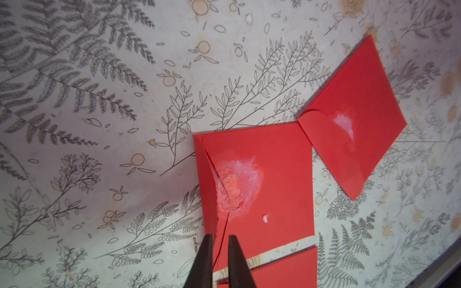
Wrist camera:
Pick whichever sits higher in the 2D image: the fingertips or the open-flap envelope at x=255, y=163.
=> The open-flap envelope at x=255, y=163
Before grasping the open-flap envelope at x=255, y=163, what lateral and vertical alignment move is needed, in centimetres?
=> 2.5 right, 1.7 up
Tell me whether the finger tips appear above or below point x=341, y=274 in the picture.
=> Above
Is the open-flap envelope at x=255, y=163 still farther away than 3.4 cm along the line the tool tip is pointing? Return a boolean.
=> True
